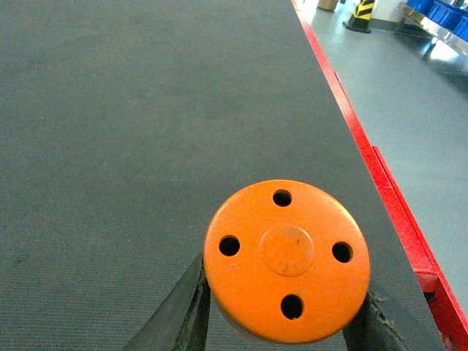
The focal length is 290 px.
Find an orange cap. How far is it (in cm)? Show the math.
Location: (287, 254)
Opposite edges: (204, 261), (368, 261)
Apparent size = 368 − 204 = 164 px
True size ≈ 4.1 cm
Depth = focal length × true size / apparent size = 290 × 4.1 / 164 = 7.2 cm
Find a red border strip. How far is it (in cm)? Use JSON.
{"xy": [449, 317], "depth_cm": 30.4}
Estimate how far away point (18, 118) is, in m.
0.388
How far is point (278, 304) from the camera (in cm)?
6.8
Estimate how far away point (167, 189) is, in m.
0.339
